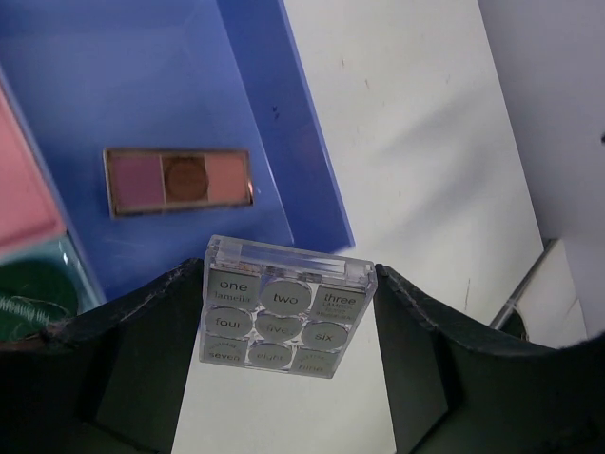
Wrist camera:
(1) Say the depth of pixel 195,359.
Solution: Around 28.5 cm.
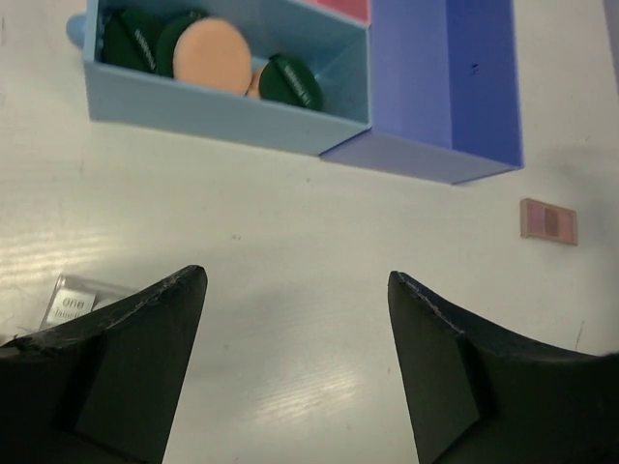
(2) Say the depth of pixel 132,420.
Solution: Around 9.2 cm.
